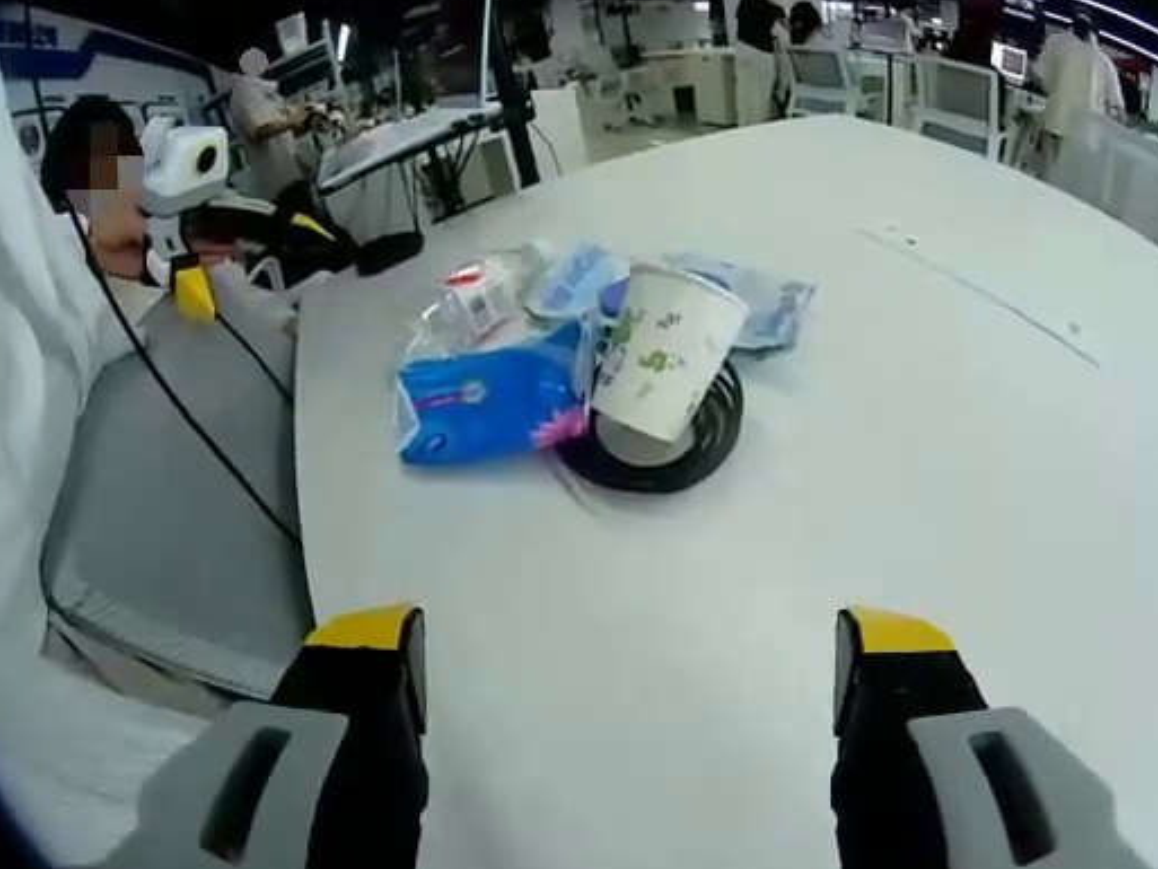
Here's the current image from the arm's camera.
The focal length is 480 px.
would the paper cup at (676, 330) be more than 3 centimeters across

yes

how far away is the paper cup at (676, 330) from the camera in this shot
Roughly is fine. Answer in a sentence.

The camera's distance to the paper cup at (676, 330) comes out to 23 centimeters.

